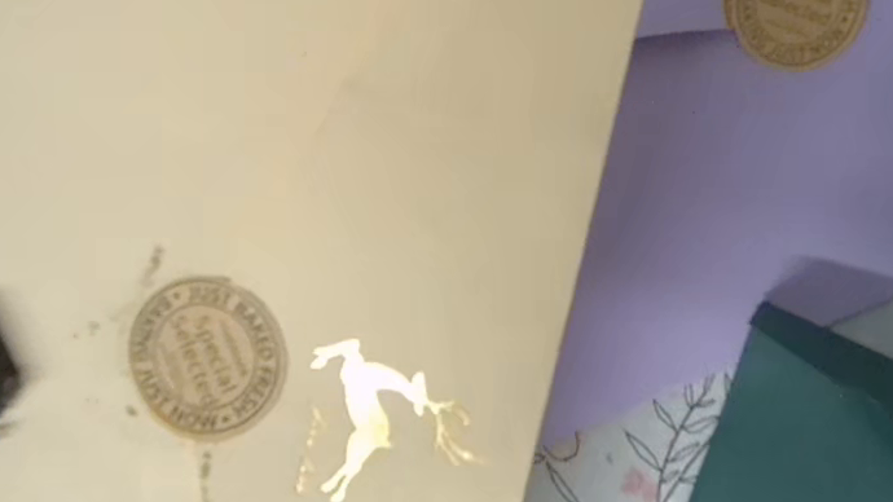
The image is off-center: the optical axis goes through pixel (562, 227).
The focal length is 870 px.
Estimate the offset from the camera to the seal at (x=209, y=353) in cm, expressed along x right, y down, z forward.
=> -5.6, 1.9, 13.8
